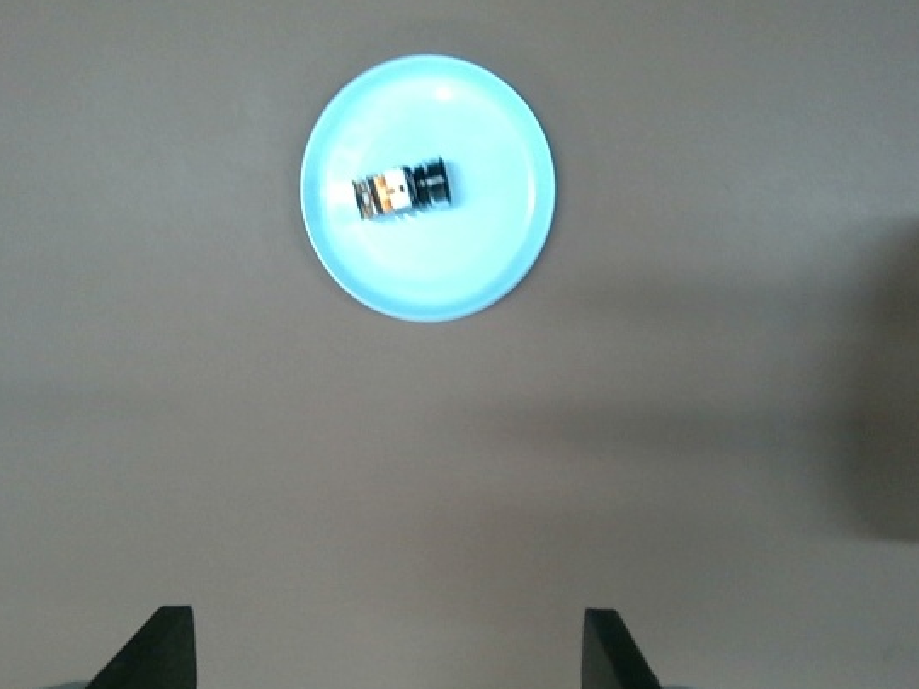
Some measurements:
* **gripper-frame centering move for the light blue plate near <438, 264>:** right: 15 mm; up: 131 mm
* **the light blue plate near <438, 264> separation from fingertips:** 374 mm
